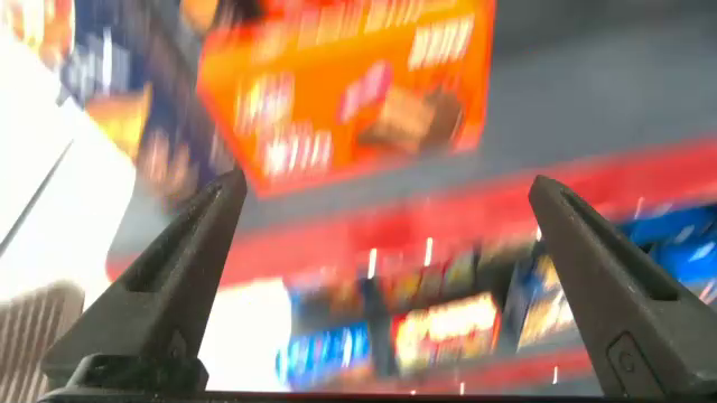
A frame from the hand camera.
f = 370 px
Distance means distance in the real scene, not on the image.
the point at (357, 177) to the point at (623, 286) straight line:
195 millimeters
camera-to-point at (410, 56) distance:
214 millimeters
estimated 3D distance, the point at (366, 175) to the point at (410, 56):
85 millimeters
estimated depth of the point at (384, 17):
205 millimeters
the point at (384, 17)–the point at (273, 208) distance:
142 millimeters
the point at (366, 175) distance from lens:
262 millimeters
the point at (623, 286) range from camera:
81 millimeters
